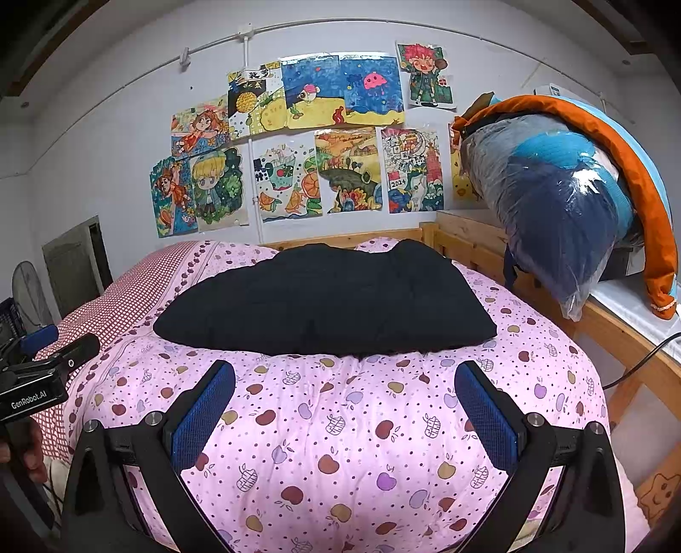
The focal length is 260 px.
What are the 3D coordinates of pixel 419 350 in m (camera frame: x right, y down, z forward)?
(0.103, 0.083, 0.333)

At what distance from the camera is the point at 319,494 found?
175 millimetres

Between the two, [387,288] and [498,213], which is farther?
[498,213]

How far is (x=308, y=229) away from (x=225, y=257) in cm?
42.5

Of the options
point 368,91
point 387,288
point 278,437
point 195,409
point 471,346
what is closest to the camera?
point 195,409

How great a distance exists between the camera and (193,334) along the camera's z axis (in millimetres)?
354

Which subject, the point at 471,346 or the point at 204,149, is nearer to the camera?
the point at 471,346

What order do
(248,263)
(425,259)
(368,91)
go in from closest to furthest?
(425,259) < (248,263) < (368,91)

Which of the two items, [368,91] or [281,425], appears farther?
[368,91]

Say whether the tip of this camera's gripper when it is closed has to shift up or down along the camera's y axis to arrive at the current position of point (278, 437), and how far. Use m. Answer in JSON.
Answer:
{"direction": "down", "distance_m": 0.104}

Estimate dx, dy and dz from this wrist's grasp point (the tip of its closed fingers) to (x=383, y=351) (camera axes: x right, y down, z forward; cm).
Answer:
(5.4, 4.9, 21.4)

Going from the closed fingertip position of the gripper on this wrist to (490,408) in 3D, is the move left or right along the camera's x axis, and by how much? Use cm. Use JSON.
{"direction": "right", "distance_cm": 4.9}

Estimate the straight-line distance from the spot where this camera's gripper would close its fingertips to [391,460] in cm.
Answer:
14.6

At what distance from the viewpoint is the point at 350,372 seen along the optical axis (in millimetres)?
315

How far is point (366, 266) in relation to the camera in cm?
44.2

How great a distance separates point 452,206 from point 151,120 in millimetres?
1513

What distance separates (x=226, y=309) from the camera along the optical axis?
0.359 meters

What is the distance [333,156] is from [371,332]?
34.37 inches

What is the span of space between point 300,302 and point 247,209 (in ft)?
2.756

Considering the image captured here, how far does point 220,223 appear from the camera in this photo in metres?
1.041

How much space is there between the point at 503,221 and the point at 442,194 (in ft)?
2.171

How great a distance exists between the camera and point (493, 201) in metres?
0.492

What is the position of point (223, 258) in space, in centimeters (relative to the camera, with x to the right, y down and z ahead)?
(-35.9, -8.9, 73.5)

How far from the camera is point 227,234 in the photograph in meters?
1.060

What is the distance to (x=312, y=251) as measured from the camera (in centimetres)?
51.2

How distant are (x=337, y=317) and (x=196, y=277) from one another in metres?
0.495

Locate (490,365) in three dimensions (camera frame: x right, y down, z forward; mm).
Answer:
(177, 93, 269)
